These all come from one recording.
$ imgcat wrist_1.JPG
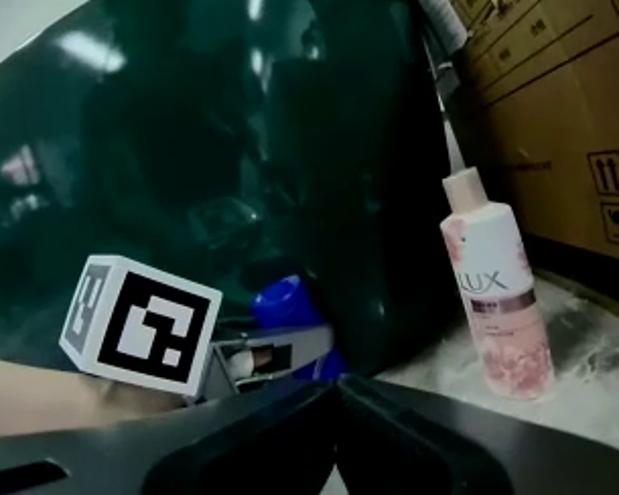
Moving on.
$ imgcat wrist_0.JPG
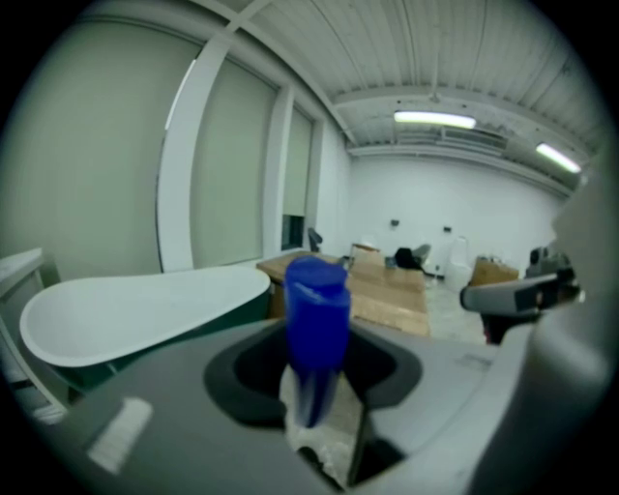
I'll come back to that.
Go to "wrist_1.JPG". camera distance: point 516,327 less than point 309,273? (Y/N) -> Y
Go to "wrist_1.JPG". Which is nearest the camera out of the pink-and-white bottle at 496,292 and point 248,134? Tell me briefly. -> Should be the pink-and-white bottle at 496,292.
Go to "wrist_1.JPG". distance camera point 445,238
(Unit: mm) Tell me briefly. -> Maybe 235 millimetres.
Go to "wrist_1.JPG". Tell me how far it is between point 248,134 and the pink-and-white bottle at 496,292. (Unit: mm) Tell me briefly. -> About 251 millimetres.
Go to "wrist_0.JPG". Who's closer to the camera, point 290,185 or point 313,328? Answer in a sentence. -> Pretty sure it's point 313,328.
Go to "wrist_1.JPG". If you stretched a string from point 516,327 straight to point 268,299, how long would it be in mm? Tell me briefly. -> About 205 millimetres apart.
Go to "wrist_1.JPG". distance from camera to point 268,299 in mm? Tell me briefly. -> About 263 millimetres.
